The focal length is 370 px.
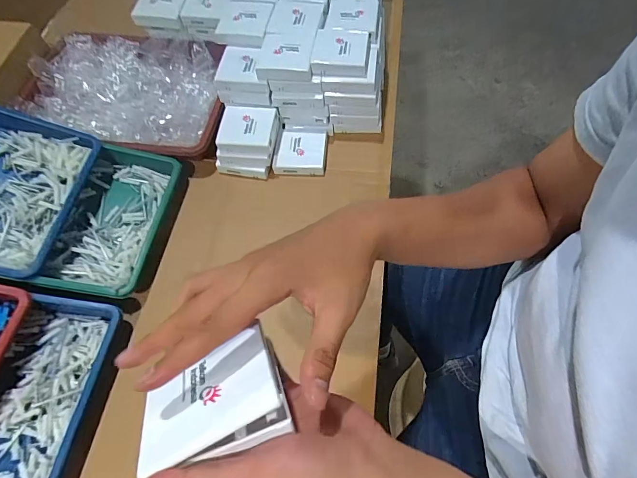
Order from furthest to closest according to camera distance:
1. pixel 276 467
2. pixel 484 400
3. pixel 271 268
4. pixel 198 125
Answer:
pixel 198 125
pixel 484 400
pixel 271 268
pixel 276 467

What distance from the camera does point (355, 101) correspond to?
24.41 inches

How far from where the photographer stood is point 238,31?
63.4cm

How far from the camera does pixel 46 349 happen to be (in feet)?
1.710

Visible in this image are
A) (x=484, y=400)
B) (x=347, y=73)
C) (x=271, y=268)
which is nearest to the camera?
(x=271, y=268)

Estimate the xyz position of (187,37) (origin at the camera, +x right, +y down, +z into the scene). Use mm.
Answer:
(-236, -372, 720)

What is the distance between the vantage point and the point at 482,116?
167.1cm

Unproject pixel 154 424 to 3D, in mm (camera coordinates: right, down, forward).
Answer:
(-99, 114, 241)

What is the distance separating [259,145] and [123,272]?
0.899 ft

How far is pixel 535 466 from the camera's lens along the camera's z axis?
33.4 centimetres

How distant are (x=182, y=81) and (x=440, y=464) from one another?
72.3 cm

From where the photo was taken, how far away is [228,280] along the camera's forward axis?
0.897ft

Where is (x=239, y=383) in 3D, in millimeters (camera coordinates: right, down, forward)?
(-49, 92, 243)

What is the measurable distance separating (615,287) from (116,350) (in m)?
0.567

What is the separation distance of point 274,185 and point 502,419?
1.554 feet

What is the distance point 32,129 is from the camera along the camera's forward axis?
60.4cm

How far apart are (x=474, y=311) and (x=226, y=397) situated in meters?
0.321

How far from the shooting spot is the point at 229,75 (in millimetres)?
610

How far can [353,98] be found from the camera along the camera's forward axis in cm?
61.4

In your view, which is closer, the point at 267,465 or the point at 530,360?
the point at 267,465

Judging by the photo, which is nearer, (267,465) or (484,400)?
(267,465)

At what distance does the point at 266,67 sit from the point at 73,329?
462 mm

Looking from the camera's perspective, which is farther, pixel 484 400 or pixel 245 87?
pixel 245 87
